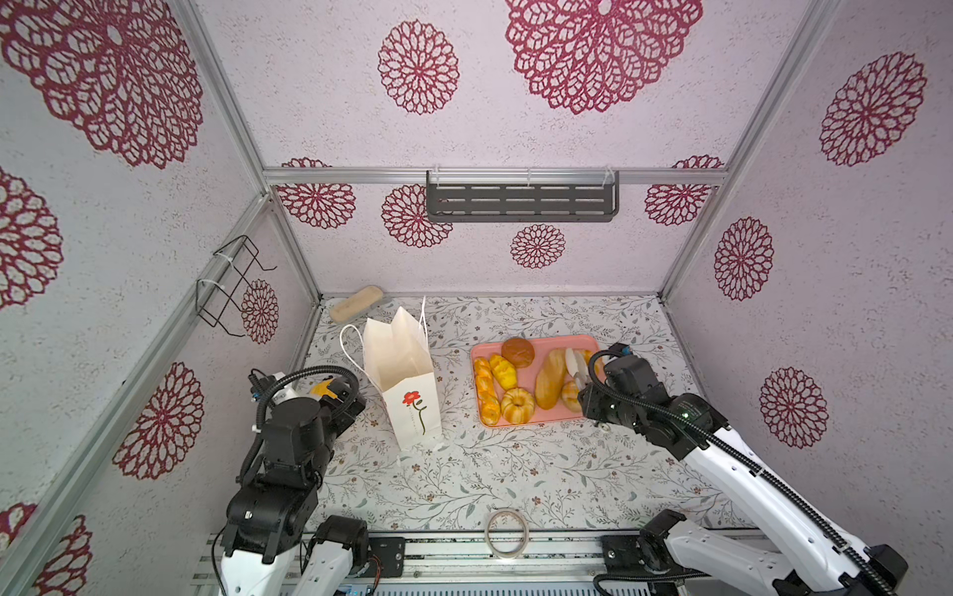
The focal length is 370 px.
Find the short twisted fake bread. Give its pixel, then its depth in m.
(505, 371), 1.006 m
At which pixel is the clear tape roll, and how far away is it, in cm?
(525, 524), 78.0 cm
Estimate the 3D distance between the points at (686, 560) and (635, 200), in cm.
85.6
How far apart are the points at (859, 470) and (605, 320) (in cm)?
64.9
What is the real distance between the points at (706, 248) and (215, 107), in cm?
129.7
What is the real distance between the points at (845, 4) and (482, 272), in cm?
94.6
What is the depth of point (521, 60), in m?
0.770
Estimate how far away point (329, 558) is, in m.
0.614
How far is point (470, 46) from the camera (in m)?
0.751
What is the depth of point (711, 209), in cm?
100.8
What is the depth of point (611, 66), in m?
0.779
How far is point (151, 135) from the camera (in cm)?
63.9
